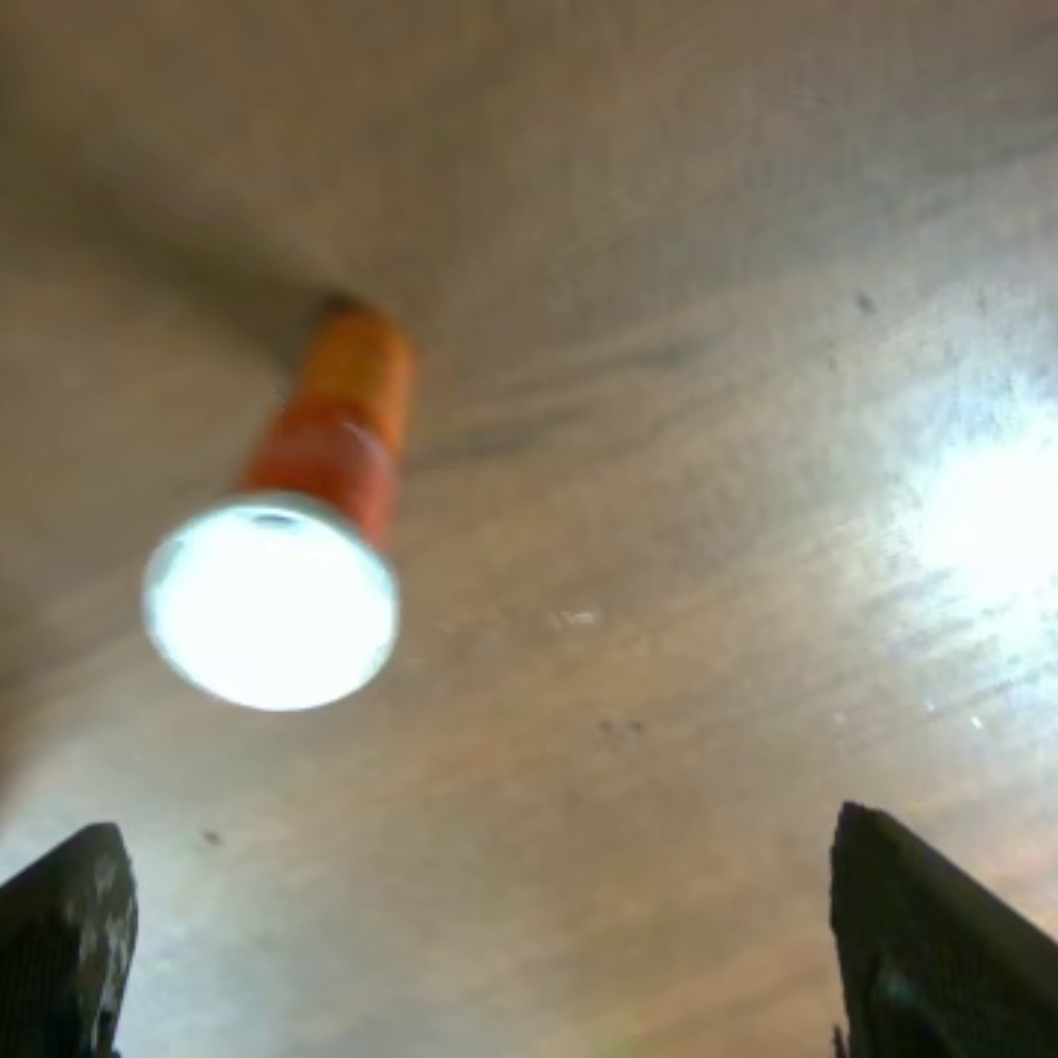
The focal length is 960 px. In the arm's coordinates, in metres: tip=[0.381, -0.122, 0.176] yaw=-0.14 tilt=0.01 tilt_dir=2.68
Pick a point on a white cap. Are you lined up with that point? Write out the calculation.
White cap: pixel (271, 601)
Going straight down, the gripper lands at: (454, 373)
Gap right in the picture ~ -0.026 m
Gap up in the picture ~ 0.004 m
Picture right, in the arm's axes = (cos(yaw), sin(yaw)) = (cos(-0.14), sin(-0.14)) = (0.990, -0.140)
Picture up, in the arm's axes = (-sin(yaw), cos(yaw)) = (0.140, 0.990)
Move = gap right * picture right + gap up * picture up = -0.026 * (0.990, -0.140) + 0.004 * (0.140, 0.990) = (-0.025, 0.008) m
Goal = tip + move = (0.381, -0.122) + (-0.025, 0.008) = (0.356, -0.114) m
Distance to move = sqrt((-0.025)**2 + 0.008**2) = 0.026 m
Lined up (within 0.02 m)? 0.026 >= 0.02, so no
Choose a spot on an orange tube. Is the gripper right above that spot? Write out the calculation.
Orange tube: pixel (330, 421)
Going straight down, the gripper lands at: (454, 373)
Gap right in the picture ~ -0.024 m
Gap up in the picture ~ 0.013 m (measured parallel to the ground, though from here the point appears below the landing spot)
Picture right, in the arm's axes = (cos(yaw), sin(yaw)) = (cos(-0.14), sin(-0.14)) = (0.990, -0.140)
Picture up, in the arm's axes = (-sin(yaw), cos(yaw)) = (0.140, 0.990)
Move = gap right * picture right + gap up * picture up = -0.024 * (0.990, -0.140) + 0.013 * (0.140, 0.990) = (-0.022, 0.016) m
Goal = tip + move = (0.381, -0.122) + (-0.022, 0.016) = (0.359, -0.106) m
Distance to move = sqrt((-0.022)**2 + 0.016**2) = 0.027 m
Lined up (within 0.02 m)? 0.027 >= 0.02, so no
